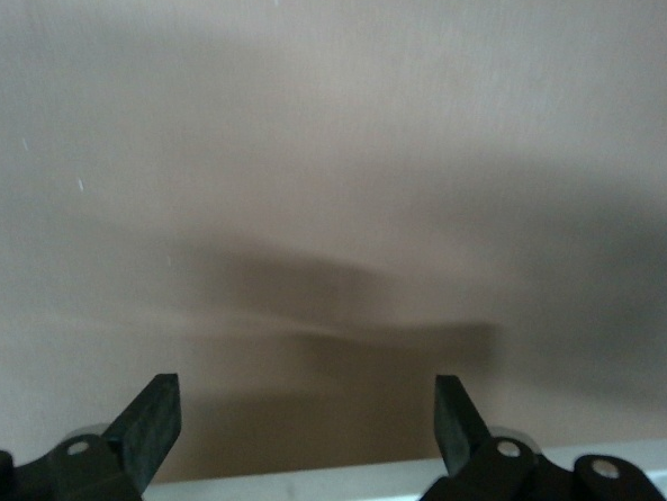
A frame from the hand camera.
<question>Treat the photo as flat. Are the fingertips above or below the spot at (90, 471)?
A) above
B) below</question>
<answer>A</answer>
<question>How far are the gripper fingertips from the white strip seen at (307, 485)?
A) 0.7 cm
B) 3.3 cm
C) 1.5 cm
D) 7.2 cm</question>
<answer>B</answer>
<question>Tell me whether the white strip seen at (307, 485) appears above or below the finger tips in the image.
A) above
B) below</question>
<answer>B</answer>
